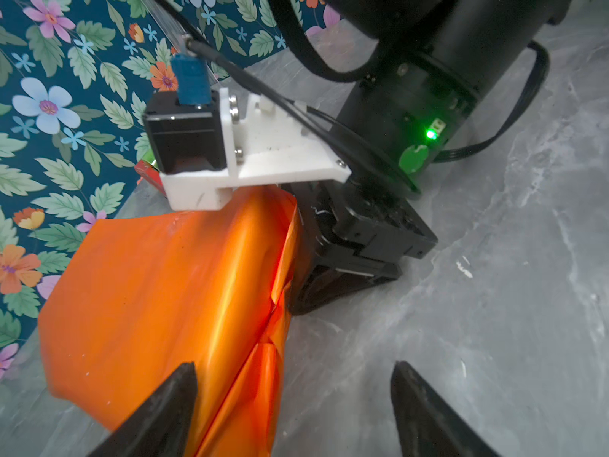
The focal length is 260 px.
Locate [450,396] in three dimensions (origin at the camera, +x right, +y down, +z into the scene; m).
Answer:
(0.075, 0.081, 0.134)

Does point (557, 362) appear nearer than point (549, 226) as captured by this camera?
Yes

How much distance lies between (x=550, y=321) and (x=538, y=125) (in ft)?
0.464

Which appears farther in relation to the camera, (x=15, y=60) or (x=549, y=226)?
(x=15, y=60)

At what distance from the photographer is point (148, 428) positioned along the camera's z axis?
6.5cm

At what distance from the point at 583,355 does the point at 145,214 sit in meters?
0.522

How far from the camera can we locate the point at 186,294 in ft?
0.470

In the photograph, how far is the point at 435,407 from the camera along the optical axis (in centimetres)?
7.5

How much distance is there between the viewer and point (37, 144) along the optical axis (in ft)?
1.448

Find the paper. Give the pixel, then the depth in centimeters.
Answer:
(166,292), 15.8 centimeters

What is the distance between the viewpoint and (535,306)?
0.139 m

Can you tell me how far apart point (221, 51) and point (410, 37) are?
2.381 feet

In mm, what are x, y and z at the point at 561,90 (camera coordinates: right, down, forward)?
(197, -98, 204)

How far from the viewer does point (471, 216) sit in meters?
0.182

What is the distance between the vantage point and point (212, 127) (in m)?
0.109

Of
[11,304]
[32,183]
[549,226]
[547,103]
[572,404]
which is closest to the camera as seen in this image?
[572,404]

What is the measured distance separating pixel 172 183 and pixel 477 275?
0.586ft

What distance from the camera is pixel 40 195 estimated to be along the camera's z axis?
44.0 centimetres
